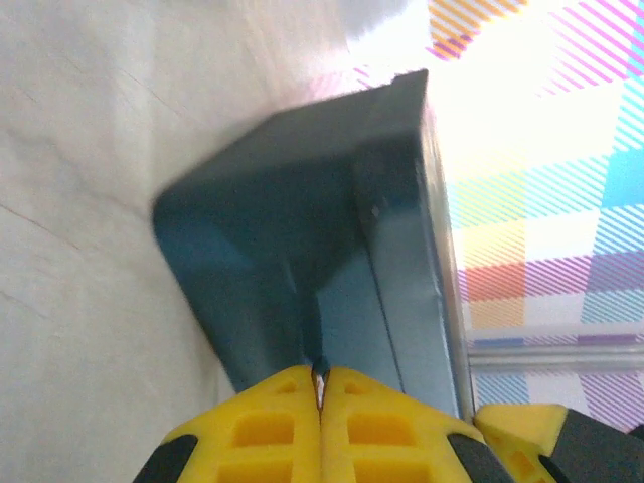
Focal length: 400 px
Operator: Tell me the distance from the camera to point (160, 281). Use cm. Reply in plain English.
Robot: The picture puts point (160, 281) at a depth of 10.9 centimetres.
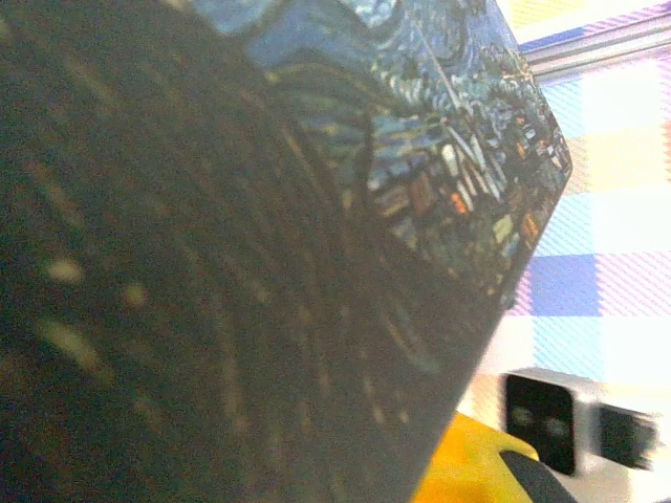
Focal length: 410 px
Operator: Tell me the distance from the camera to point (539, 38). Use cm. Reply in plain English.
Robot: The picture puts point (539, 38) at a depth of 58.9 centimetres.
